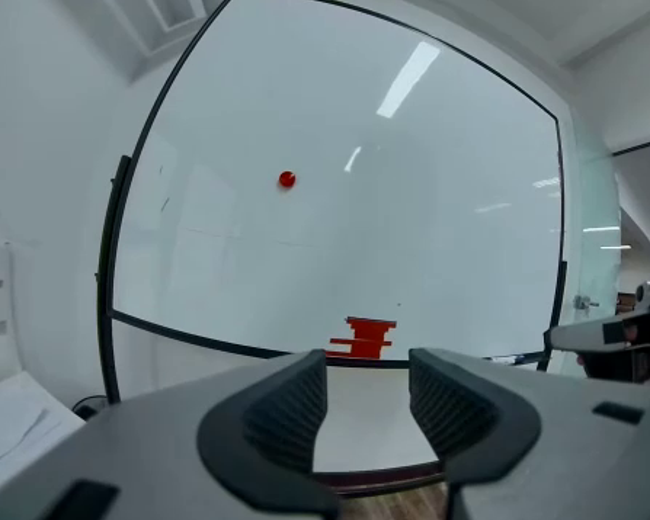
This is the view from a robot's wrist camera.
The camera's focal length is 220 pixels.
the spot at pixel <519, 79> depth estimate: 77 cm.
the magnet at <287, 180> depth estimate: 41 cm.
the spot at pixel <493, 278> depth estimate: 45 cm.
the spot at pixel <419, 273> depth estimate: 43 cm.
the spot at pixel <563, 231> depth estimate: 47 cm.
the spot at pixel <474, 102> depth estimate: 43 cm.
